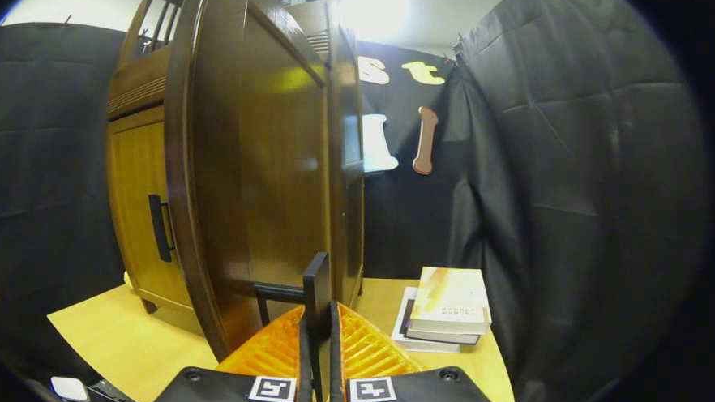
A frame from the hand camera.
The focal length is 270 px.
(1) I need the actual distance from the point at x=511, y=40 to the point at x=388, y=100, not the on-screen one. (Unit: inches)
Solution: 11.6 inches.
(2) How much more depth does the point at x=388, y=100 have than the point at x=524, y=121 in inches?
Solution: 3.8 inches.
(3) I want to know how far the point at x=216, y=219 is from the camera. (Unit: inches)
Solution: 3.4 inches.
